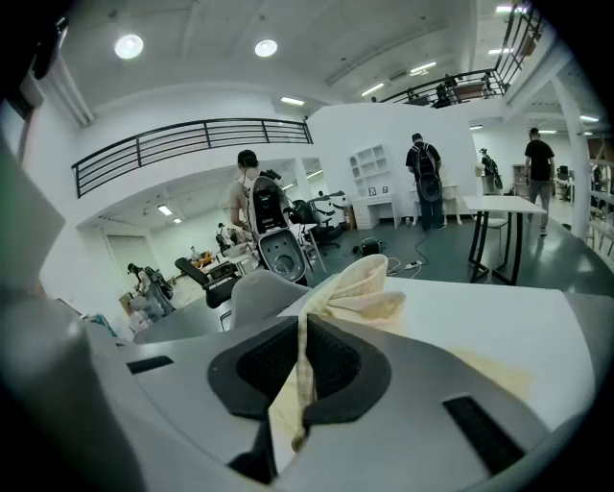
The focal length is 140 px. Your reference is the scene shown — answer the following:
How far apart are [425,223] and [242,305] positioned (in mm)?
3185

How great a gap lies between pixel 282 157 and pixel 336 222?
90.46 inches

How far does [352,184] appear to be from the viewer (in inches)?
148.02

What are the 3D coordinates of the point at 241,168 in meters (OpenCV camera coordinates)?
(-0.576, -0.676, 1.197)

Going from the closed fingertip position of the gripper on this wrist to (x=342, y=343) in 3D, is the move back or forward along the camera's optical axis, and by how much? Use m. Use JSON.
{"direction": "back", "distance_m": 0.047}

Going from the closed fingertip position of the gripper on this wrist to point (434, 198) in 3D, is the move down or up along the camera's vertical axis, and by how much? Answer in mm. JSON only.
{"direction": "up", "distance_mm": 806}

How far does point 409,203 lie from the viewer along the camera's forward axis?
2932mm

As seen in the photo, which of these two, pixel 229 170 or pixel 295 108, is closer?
pixel 229 170

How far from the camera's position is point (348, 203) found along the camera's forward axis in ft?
13.189

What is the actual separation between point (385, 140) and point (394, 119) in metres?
0.543

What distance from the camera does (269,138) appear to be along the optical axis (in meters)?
3.473

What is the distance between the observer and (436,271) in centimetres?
130.9

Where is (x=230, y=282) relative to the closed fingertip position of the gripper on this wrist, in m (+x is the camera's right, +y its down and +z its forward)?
(-0.874, 0.428, 1.508)

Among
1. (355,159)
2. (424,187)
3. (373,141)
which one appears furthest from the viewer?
(355,159)

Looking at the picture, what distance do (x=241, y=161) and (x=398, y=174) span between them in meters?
3.325

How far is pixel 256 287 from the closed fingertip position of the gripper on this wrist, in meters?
0.760

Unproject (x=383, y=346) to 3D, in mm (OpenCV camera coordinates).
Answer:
(36, 48, 53)

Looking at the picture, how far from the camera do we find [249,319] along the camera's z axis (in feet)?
2.366

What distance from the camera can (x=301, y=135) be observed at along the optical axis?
13.608ft

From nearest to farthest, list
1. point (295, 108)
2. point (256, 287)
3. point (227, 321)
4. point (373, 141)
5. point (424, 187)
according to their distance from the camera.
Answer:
point (256, 287)
point (227, 321)
point (424, 187)
point (373, 141)
point (295, 108)

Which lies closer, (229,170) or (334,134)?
(229,170)

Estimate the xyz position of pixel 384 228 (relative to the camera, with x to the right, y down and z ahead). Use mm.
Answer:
(1900, -328, 3174)

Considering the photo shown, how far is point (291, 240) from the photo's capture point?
4.083 ft

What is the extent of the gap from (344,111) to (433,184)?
2922mm

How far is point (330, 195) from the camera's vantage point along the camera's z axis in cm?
376.9

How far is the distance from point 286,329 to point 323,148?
4.917 meters

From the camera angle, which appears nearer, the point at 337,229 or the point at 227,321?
the point at 227,321
